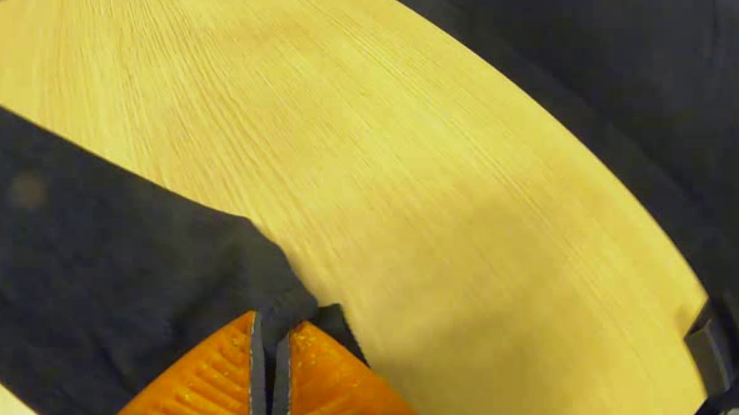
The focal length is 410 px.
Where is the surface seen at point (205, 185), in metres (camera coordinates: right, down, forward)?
(-0.084, -0.013, 0.202)

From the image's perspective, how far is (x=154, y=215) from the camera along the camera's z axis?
17.8 cm

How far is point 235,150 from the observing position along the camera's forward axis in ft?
0.725

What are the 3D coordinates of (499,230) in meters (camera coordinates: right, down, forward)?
(0.071, 0.014, 0.213)

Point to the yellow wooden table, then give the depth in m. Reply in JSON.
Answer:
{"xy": [348, 120], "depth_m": 0.252}

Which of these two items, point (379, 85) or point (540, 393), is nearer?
point (540, 393)

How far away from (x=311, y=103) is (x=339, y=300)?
0.149 meters

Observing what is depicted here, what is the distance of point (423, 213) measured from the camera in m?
0.216

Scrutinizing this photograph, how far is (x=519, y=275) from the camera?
197 mm

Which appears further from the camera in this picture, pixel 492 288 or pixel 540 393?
pixel 492 288

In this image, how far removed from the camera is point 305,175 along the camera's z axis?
8.62 inches

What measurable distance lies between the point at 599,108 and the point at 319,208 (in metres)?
0.579

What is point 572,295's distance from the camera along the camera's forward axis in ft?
0.637

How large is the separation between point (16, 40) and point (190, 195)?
1.049 feet

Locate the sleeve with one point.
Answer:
[60,258]

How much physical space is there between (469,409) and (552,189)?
154mm

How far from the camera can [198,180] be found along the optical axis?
0.664 feet

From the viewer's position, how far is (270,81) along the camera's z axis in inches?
10.43

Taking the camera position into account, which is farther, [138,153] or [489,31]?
[489,31]
